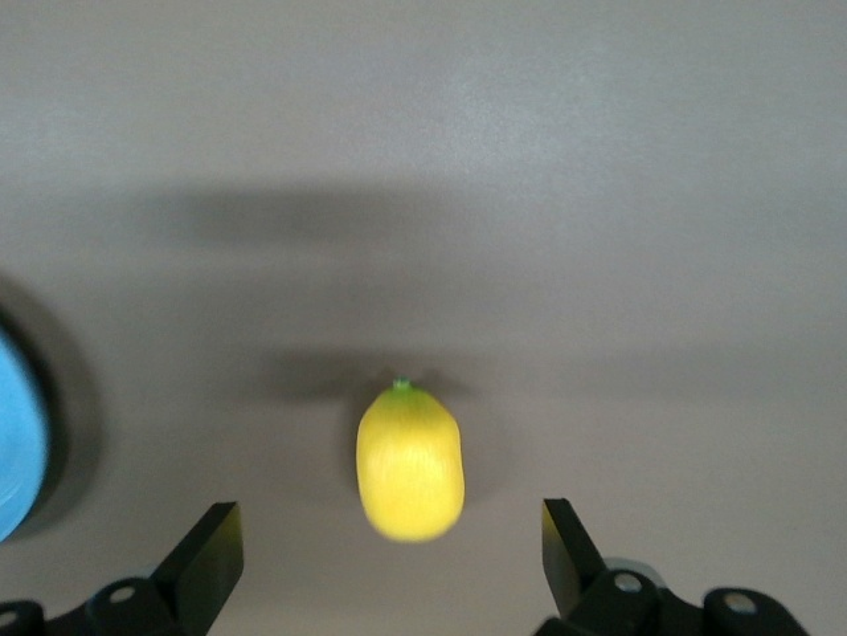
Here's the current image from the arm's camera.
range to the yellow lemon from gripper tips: 9.8 cm.
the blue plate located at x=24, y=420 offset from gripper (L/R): 22.2 cm to the left.
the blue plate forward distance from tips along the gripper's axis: 13.2 cm.
